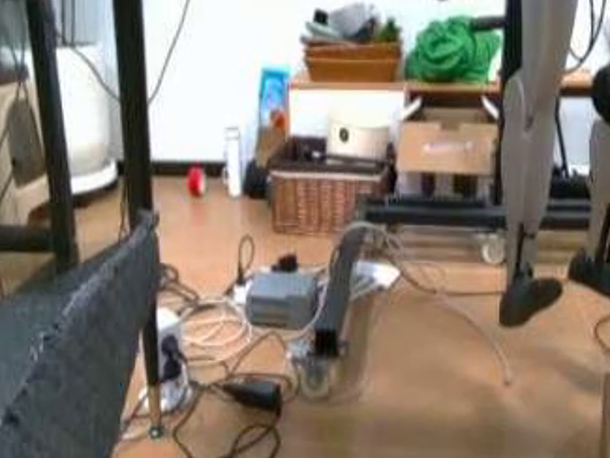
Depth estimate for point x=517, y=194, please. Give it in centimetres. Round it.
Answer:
121
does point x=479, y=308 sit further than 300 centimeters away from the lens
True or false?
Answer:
False.
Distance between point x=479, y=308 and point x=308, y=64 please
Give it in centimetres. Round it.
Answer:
110
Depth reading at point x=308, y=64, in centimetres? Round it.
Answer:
246
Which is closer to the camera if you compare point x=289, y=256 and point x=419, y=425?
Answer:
point x=419, y=425
